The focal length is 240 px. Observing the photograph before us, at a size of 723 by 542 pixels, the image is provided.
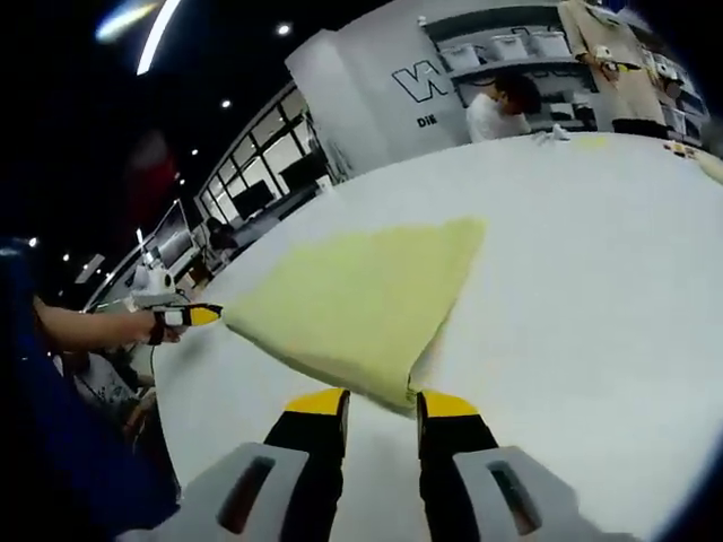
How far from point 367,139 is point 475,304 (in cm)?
267.8

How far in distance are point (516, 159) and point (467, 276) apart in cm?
44.5

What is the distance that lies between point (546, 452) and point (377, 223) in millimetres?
403

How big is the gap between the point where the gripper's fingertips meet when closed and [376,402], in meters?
0.03

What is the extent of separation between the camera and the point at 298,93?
2.75 m

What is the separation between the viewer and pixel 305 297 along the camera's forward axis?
296mm

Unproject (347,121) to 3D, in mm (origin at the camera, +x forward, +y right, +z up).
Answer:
(2215, -308, 1802)

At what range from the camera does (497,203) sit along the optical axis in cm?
29.5

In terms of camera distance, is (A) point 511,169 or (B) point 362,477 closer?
(B) point 362,477

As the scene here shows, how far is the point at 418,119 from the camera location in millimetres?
2149

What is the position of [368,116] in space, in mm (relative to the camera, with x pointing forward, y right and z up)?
(2125, -66, 1787)

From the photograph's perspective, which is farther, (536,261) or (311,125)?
(311,125)

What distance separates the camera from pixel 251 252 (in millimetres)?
798

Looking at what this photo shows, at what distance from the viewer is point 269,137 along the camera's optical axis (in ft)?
11.45

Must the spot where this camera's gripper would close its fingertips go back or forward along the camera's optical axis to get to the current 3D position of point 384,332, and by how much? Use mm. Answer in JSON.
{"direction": "forward", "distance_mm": 60}

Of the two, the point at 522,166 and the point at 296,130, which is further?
the point at 296,130

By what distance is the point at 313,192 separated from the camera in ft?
8.25

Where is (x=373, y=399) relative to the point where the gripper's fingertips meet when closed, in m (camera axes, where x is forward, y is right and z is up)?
(0.019, -0.012, -0.022)

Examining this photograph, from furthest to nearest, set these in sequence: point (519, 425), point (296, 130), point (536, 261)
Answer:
point (296, 130) > point (536, 261) > point (519, 425)

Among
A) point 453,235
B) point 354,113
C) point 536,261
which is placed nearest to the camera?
point 536,261

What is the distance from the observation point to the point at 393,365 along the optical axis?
155 mm

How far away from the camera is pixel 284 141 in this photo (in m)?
3.47

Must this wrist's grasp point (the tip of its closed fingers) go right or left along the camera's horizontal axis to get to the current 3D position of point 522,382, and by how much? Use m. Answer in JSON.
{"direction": "right", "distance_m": 0.074}

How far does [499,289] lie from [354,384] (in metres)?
0.14

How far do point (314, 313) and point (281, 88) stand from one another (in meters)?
4.27

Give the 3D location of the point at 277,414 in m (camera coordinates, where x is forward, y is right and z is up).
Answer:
(0.159, -0.078, -0.106)

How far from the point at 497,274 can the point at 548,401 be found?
12.1 cm
